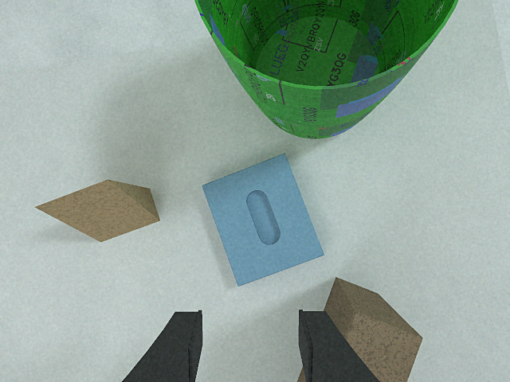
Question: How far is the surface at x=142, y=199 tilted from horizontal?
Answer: ~90°

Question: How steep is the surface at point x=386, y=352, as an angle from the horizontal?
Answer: ~0°

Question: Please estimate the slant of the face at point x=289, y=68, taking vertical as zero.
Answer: ~90°

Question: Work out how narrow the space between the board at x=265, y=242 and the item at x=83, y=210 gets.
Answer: ~0.034 metres

